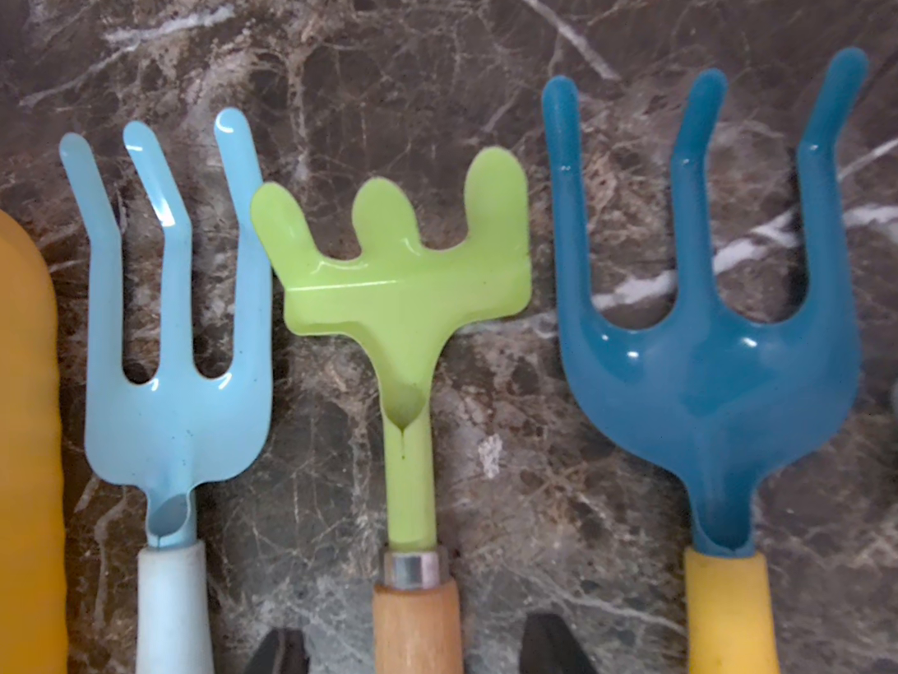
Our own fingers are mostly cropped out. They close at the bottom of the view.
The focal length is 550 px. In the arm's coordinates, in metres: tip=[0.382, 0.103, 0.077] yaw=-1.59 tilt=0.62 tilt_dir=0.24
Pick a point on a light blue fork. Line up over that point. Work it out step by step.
Light blue fork: pixel (177, 431)
Where the gripper would land: (434, 585)
Error right in the picture ≈ -0.078 m
Error up in the picture ≈ 0.035 m
Picture right, in the arm's axes = (cos(yaw), sin(yaw)) = (cos(-1.59), sin(-1.59)) = (-0.019, -1.000)
Picture up, in the arm's axes = (-sin(yaw), cos(yaw)) = (1.000, -0.019)
Move = error right * picture right + error up * picture up = -0.078 * (-0.019, -1.000) + 0.035 * (1.000, -0.019) = (0.036, 0.077) m
New position = tip + move = (0.382, 0.103) + (0.036, 0.077) = (0.418, 0.180) m
Length of the move = sqrt(0.036^2 + 0.077^2) = 0.085 m
Already lined up (within 0.02 m)? 0.085 >= 0.02, so no
